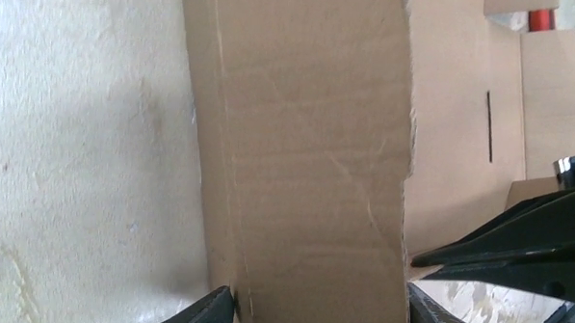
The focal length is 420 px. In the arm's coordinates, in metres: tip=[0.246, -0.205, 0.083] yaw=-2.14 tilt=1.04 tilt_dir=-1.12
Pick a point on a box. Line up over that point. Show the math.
Box: at (382, 106)
Going straight down, the gripper lands at: (317, 289)
Error right in the image: about -0.012 m (measured parallel to the ground, though from here the point appears right of the landing spot)
Error up in the image: about 0.055 m
Image right, in the arm's axes = (cos(yaw), sin(yaw)) = (cos(-2.14), sin(-2.14)) = (-0.539, -0.842)
Image up, in the arm's axes = (-sin(yaw), cos(yaw)) = (0.842, -0.539)
Move = error right * image right + error up * image up = -0.012 * (-0.539, -0.842) + 0.055 * (0.842, -0.539) = (0.053, -0.020) m
Goal = tip + move = (0.246, -0.205) + (0.053, -0.020) = (0.299, -0.225) m
Length of the move = sqrt(0.053^2 + (-0.020)^2) = 0.057 m
Lined up before the move (within 0.02 m)? 0.057 >= 0.02, so no
